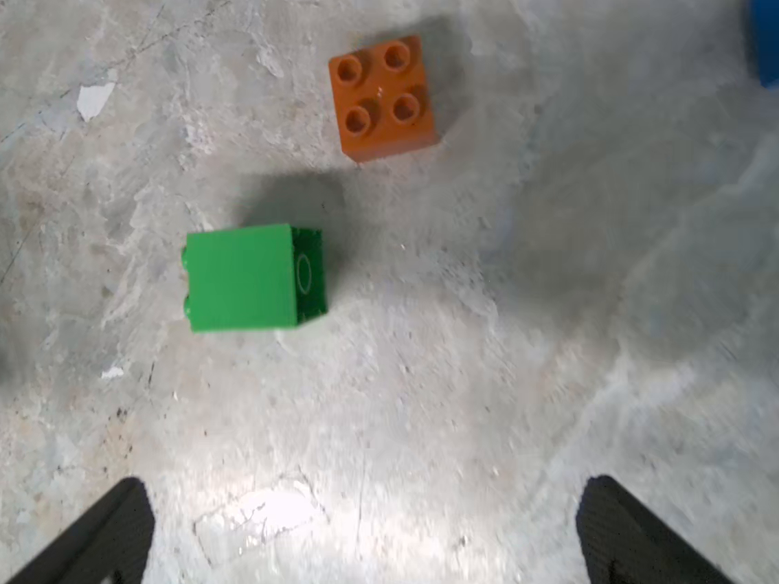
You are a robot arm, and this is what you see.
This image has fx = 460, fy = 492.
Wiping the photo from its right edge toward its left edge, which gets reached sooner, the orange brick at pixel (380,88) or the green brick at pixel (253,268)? The orange brick
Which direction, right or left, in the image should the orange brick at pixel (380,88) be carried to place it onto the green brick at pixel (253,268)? Left
